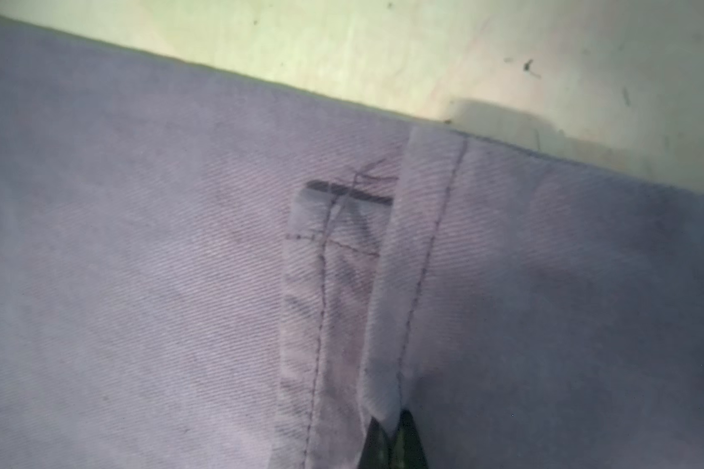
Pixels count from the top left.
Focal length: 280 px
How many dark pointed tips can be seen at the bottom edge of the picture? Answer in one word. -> Two
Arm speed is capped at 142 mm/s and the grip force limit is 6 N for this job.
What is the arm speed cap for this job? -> 142 mm/s
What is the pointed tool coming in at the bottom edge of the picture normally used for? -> gripping or picking things up
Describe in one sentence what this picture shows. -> A piece of greyish-purple fabric with stitched seams and loose threads lies on a pale surface, with a dark gripper's tips touching it at the bottom.
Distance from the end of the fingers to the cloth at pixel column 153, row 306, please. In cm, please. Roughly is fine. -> 9 cm
